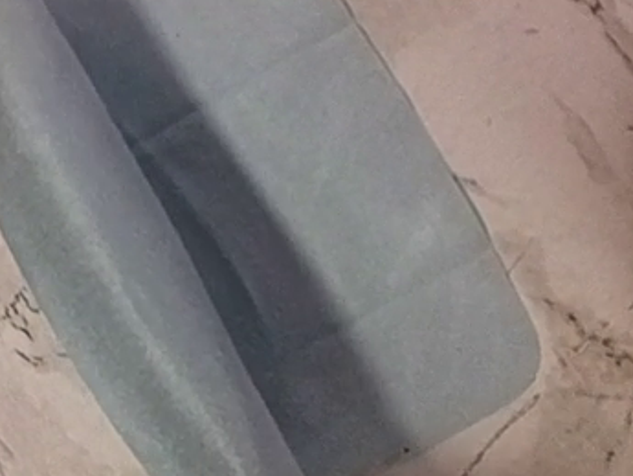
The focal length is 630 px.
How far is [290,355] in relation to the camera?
0.409 feet

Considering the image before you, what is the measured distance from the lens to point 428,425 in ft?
0.40

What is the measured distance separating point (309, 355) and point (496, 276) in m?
0.04

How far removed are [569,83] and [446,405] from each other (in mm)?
69

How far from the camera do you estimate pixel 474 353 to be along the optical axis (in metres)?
0.12

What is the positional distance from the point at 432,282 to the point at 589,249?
33 mm

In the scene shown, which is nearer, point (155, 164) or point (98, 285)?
point (98, 285)

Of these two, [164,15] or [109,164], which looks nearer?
[109,164]

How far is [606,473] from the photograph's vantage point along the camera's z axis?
11.7 cm

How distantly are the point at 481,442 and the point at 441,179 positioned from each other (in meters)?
0.05

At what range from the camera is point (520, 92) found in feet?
0.40

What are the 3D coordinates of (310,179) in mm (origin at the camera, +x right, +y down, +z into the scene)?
(-1, -12, 126)

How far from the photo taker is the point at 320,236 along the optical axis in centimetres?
12.5

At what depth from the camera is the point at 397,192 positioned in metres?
0.12

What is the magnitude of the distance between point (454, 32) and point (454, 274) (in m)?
0.05

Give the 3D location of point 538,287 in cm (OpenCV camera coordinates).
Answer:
(4.4, 1.0, 12.0)

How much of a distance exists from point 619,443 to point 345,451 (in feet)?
0.19

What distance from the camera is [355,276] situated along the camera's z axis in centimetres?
12.4

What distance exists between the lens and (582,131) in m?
0.12

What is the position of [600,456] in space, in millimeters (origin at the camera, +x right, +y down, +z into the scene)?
(60, 45, 118)

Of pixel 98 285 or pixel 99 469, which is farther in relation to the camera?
pixel 99 469
